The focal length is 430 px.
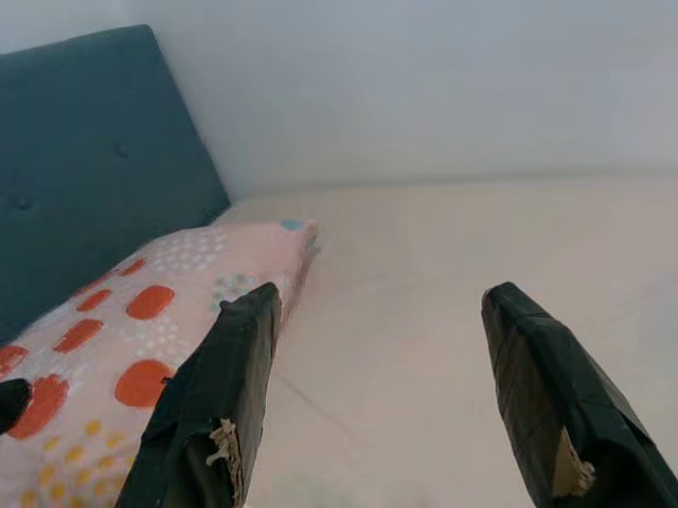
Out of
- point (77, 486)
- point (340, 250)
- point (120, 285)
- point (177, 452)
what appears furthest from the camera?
point (340, 250)

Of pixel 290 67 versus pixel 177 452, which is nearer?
pixel 177 452

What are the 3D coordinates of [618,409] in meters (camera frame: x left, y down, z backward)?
(-0.042, 0.024, -0.065)

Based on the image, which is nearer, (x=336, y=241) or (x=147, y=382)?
(x=147, y=382)

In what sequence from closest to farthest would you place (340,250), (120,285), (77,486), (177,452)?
(177,452) → (77,486) → (120,285) → (340,250)

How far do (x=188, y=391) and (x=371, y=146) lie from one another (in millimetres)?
861

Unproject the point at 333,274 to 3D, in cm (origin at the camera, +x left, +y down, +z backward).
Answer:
(0.9, 4.0, -73.0)

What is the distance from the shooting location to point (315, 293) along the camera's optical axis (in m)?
0.70

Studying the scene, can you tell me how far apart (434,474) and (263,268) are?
1.173 ft

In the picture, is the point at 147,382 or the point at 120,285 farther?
the point at 120,285

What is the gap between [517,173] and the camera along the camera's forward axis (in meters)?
0.82

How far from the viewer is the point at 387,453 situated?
43.8 centimetres

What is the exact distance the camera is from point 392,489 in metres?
0.41

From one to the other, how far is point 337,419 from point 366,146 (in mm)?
579

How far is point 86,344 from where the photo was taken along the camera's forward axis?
0.52m

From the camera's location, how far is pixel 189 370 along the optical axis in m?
0.07

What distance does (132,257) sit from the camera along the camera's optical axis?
706 mm

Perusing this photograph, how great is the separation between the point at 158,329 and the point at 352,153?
1.806ft

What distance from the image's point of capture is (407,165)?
88.8 centimetres

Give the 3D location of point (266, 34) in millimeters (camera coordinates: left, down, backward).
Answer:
(140, -420, -834)

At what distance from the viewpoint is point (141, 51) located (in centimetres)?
89.3

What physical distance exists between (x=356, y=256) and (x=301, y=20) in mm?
451

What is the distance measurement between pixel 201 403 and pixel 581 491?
0.06 meters
